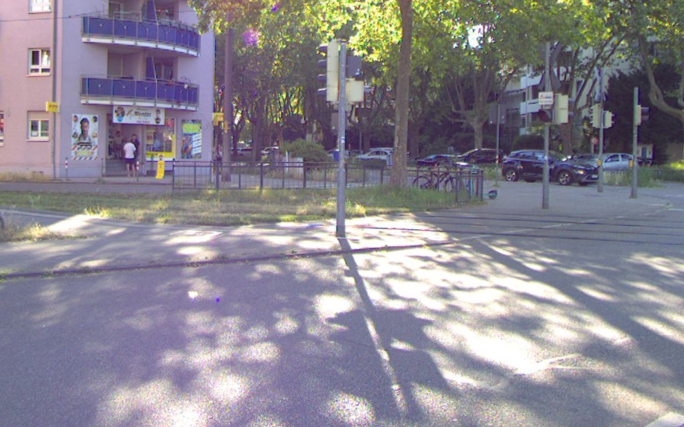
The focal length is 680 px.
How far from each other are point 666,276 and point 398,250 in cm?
348

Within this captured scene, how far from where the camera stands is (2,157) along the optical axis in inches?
1151

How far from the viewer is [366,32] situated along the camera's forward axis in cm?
2212

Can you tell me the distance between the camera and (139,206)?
15.0 metres

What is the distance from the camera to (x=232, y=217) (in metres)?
14.3

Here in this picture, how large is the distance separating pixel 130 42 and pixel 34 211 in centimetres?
2004

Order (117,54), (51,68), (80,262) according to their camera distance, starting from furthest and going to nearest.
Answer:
(117,54), (51,68), (80,262)

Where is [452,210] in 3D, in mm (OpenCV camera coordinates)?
(2663, -107, 17478)

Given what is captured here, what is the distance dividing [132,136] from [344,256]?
24.6 metres

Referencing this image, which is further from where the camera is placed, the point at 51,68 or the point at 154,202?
the point at 51,68

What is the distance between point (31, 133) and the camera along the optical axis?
95.3ft

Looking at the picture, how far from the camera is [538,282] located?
28.2ft

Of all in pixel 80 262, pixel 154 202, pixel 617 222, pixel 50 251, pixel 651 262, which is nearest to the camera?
pixel 80 262

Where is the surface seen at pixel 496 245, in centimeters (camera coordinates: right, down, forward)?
(245, 48, 1165)

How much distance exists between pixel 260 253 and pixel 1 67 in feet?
80.8

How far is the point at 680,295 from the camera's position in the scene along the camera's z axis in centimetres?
824

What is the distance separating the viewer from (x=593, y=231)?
13.9m

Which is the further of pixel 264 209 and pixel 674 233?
pixel 264 209

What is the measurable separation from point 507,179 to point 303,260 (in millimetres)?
21749

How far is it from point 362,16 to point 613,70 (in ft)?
138

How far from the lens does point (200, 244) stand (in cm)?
1045

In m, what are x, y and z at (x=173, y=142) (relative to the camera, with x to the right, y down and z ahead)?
(-8.64, -3.46, 34.10)

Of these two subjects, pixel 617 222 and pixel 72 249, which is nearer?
pixel 72 249
